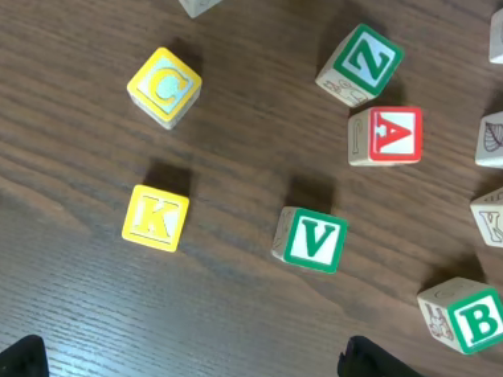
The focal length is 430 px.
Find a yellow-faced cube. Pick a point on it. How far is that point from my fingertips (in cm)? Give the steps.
Where the fingertips would meet: pixel (187, 361), depth ~ 9.5 cm
Yellow-faced cube: pixel (156, 210), depth ~ 22.8 cm
Ahead = object depth - fingertip depth = 22.8 - 9.5 = 13.3 cm
Right of the fingertips ~ -1.7 cm
Down from the fingertips ~ -3.3 cm
Straight-line distance = sqrt(ahead**2 + right**2 + down**2) = sqrt(13.3**2 + (-1.7)**2 + (-3.3)**2) = 13.8 cm
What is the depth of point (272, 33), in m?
0.258
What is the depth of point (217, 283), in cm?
26.0
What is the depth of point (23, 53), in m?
0.255
